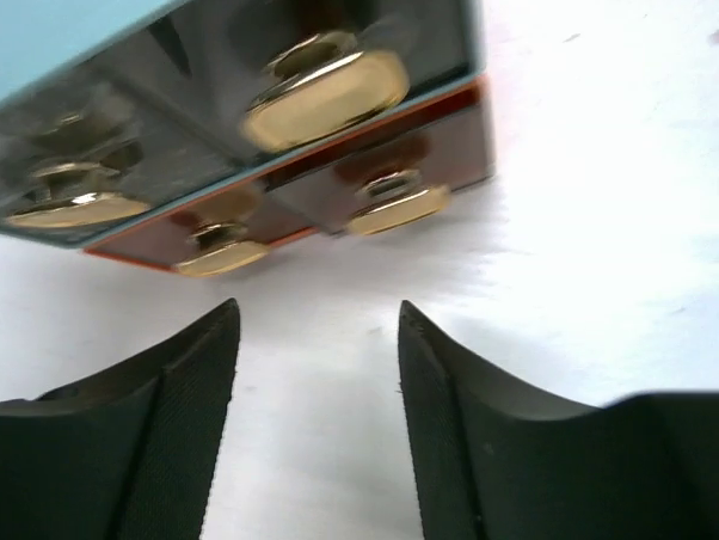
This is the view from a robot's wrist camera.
Operator: gripper needs to line up with the orange-brown bottom drawer located at column 432, row 146. which way should it move sideways, left or right?
Robot: Right.
Operator: Given a maximum fingertip travel of 0.04 meters, is the gold handles located at column 326, row 92 within reach of the gripper? (Y/N)
Robot: N.
Operator: which direction in depth does the orange-brown bottom drawer located at column 432, row 146 travel to get to the gold handles located at column 326, row 92: farther from the camera or closer to it?
Robot: Closer.
